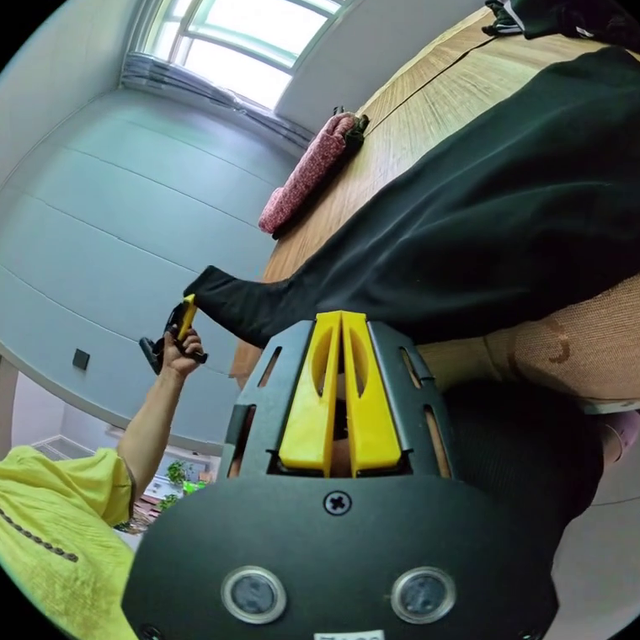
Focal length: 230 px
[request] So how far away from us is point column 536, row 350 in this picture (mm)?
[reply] I'd estimate 132 millimeters.
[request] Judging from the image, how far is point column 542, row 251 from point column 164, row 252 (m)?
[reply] Roughly 2.06 meters in a straight line.
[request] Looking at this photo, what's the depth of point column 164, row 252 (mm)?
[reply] Estimated at 1582 millimeters.
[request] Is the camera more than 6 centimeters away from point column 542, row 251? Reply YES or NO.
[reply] YES
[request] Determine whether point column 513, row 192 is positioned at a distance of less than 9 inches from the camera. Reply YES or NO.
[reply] YES
